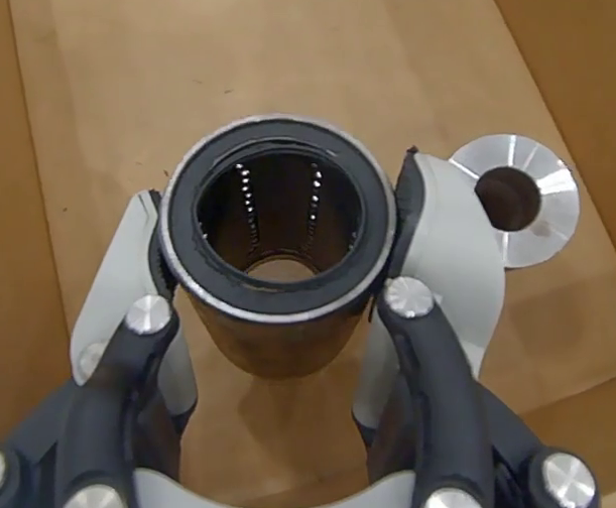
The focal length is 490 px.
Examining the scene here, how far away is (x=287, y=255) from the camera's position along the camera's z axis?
0.533 ft

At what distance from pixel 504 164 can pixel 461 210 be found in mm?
41

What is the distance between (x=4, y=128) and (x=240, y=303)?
134 mm

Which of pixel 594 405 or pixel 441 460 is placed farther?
pixel 594 405

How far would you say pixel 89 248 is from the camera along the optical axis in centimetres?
18.3

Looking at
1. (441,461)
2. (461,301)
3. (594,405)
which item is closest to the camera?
(441,461)

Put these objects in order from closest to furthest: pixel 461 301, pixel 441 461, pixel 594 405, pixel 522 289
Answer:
1. pixel 441 461
2. pixel 461 301
3. pixel 594 405
4. pixel 522 289

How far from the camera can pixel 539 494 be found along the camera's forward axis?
0.233 ft

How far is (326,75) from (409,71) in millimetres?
34

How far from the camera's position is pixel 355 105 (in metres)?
0.188

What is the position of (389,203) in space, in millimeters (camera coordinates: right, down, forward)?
(17, -11, 106)

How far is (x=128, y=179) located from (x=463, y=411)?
0.509 feet

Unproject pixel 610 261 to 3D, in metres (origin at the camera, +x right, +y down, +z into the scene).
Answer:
(0.110, 0.003, 0.177)

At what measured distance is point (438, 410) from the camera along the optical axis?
74mm

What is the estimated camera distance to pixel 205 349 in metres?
0.178

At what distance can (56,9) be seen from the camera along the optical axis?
0.642 ft

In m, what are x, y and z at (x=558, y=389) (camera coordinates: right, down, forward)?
(0.086, 0.047, 0.174)

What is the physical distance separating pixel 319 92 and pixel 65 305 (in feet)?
0.417

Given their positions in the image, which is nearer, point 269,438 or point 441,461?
point 441,461

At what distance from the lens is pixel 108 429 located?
7.2 centimetres

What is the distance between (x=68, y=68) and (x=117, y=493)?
186mm

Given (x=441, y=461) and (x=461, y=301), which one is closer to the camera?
(x=441, y=461)

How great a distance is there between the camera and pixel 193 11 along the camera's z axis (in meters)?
0.194
